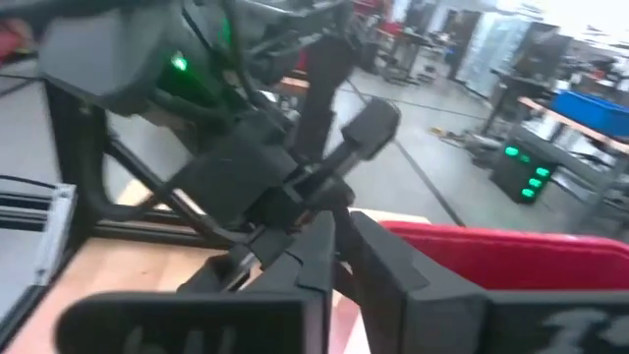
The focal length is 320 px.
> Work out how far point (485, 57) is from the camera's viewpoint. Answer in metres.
roughly 5.09 metres
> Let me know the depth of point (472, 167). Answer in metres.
roughly 3.72 metres
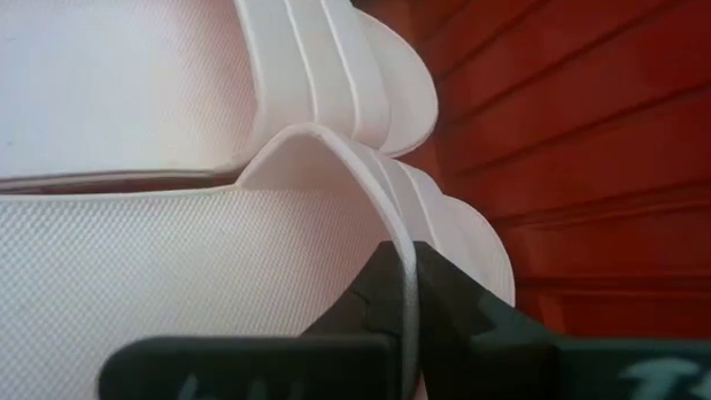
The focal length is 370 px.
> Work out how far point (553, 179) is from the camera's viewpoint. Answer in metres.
roughly 0.18 metres
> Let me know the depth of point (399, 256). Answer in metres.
roughly 0.09 metres
